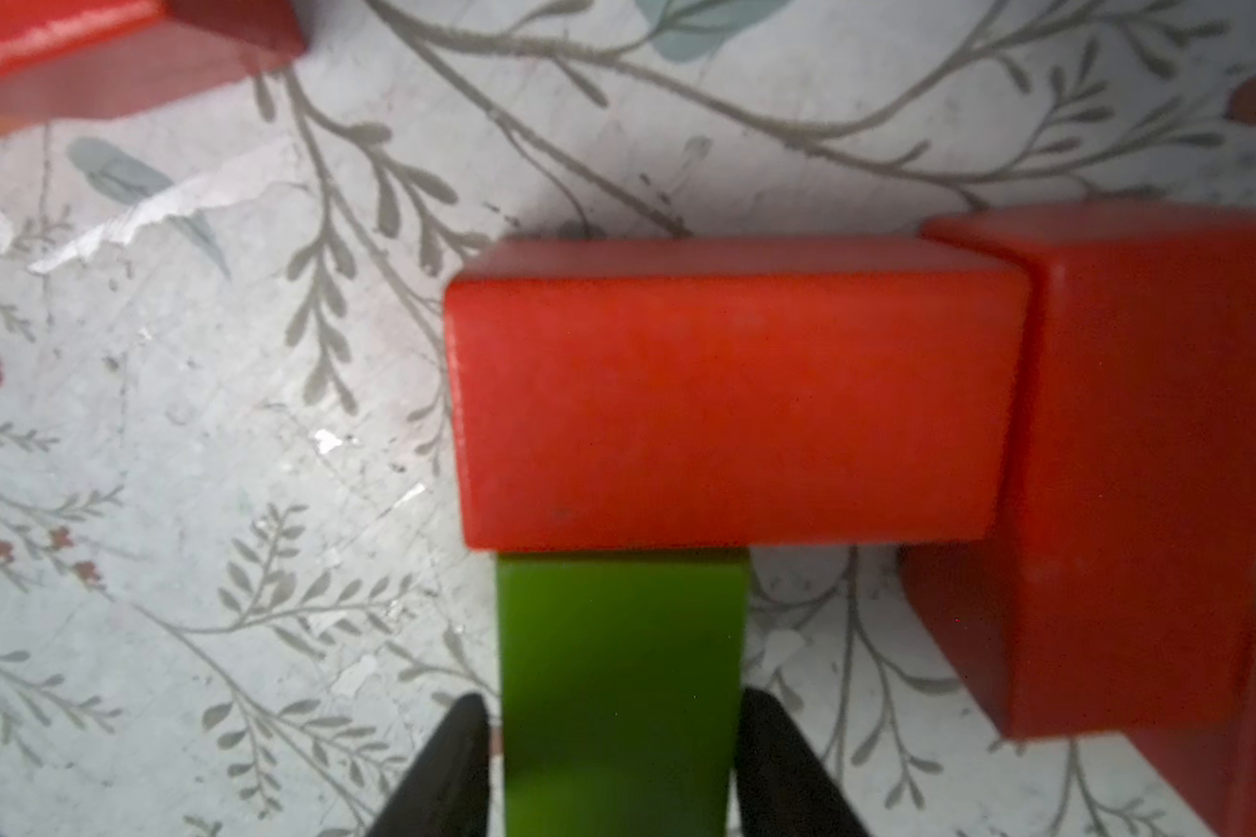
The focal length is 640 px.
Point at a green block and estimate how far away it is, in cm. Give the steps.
Location: (620, 633)
Edges: (504, 750), (733, 750)
Apparent span = 733 - 504 = 229 px
True span ~ 2.8 cm
Distance = focal length * true span / apparent span = 640 * 2.8 / 229 = 7.8 cm
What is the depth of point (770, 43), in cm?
8.4
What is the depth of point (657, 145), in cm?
8.7
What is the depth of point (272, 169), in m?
0.09
